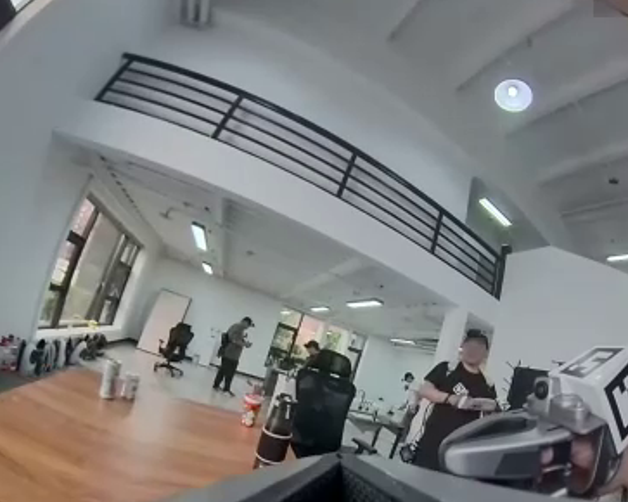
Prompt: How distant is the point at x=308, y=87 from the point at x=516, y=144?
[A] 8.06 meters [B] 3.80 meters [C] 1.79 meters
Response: B

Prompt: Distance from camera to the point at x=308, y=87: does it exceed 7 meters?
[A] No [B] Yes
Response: A

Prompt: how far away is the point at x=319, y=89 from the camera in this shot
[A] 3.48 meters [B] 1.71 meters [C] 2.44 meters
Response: A

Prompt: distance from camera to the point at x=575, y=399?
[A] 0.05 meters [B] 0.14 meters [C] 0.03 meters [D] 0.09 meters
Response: B

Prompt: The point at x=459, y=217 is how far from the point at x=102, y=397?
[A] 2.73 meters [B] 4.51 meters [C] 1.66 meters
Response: B

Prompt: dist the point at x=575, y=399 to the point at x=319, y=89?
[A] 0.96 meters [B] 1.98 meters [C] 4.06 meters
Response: C

